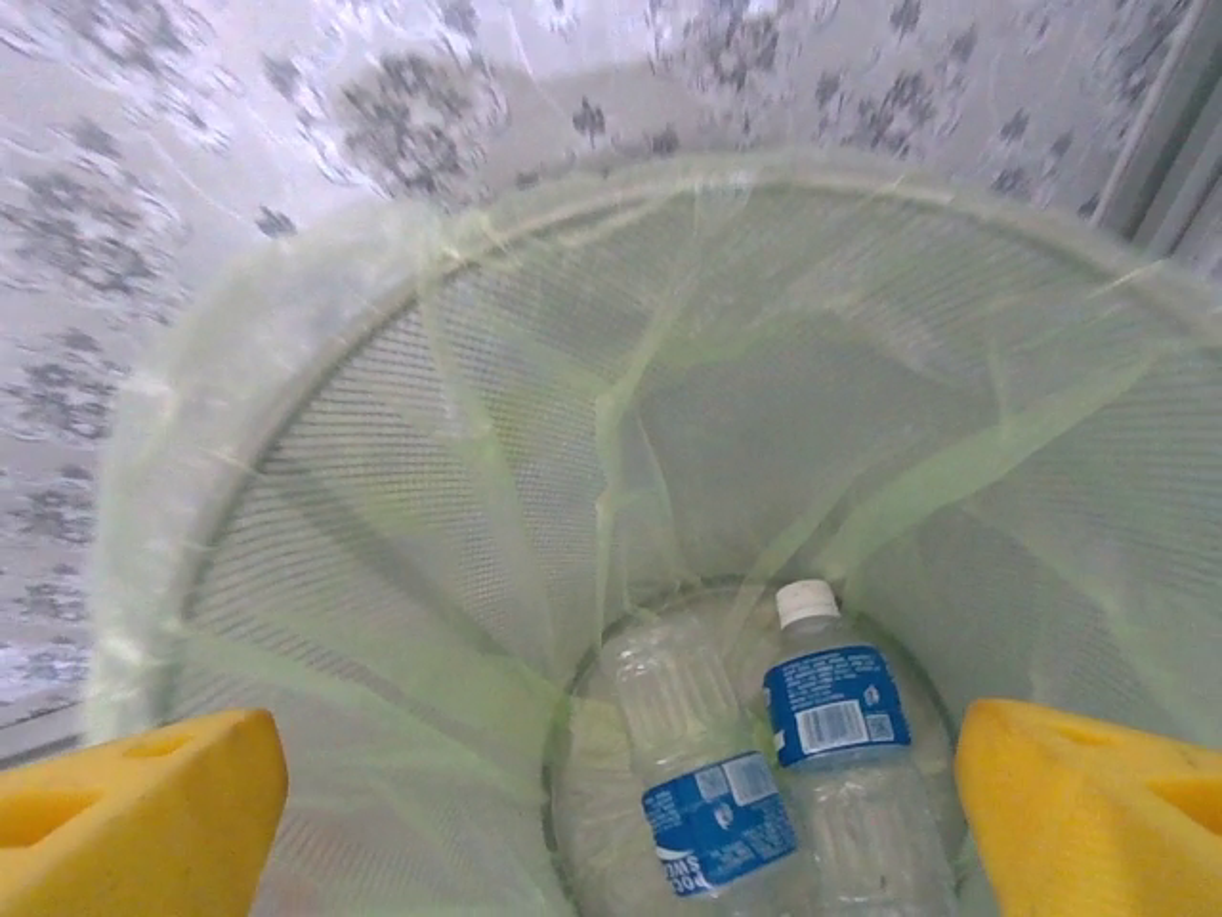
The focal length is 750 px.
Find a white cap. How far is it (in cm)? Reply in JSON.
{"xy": [808, 597], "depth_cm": 39.5}
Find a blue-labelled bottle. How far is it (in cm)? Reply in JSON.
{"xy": [854, 788], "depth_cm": 34.2}
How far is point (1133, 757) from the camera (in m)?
0.073
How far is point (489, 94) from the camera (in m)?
0.242
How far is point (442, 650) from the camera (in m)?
0.284
